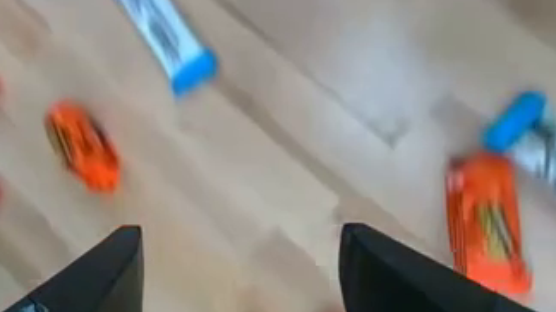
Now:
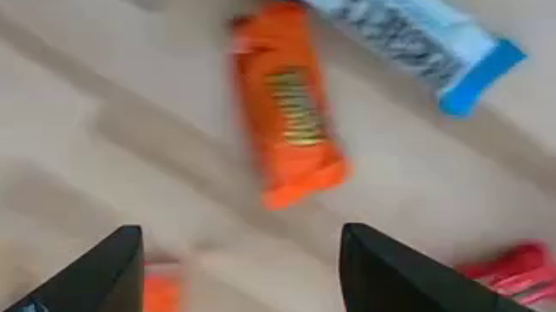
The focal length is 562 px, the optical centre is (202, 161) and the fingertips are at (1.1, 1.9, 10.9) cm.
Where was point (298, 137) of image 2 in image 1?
[493, 253]
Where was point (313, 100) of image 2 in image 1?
[509, 228]
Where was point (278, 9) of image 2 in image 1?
[491, 158]
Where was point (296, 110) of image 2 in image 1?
[494, 233]
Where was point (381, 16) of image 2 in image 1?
out of view
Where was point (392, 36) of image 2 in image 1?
out of view
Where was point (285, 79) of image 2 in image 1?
[489, 209]
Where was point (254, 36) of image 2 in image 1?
[469, 174]
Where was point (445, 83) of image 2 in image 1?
out of view
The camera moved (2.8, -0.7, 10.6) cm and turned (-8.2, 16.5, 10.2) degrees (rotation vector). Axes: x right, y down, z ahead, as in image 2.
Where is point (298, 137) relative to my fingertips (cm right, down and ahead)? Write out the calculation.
In image 1: (493, 253)
Lens distortion: small, but the shift is too small to rely on once the turn is undone
Estimated depth ≈ 21.4 cm
Right of the camera = (x - centre x) · depth / focal length = (298 - 202) · 21.4 / 562 = 3.7 cm
Down from the camera = (y - centre y) · depth / focal length = (137 - 161) · 21.4 / 562 = -0.9 cm
From the fingertips = (right, down, depth) - fingertips = (3.7, -0.9, 21.4) - (1.1, 1.9, 10.9) = (2.6, -2.8, 10.5) cm
Between the fingers? no
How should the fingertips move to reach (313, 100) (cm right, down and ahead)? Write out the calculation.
In image 1: (509, 228)
Lens distortion: small, but the shift is too small to rely on once the turn is undone
Estimated depth ≈ 21.0 cm
Right of the camera = (x - centre x) · depth / focal length = (313 - 202) · 21.0 / 562 = 4.1 cm
Down from the camera = (y - centre y) · depth / focal length = (100 - 161) · 21.0 / 562 = -2.3 cm
From the fingertips = (right, down, depth) - fingertips = (4.1, -2.3, 21.0) - (1.1, 1.9, 10.9) = (3.0, -4.2, 10.1) cm
Between the fingers? no
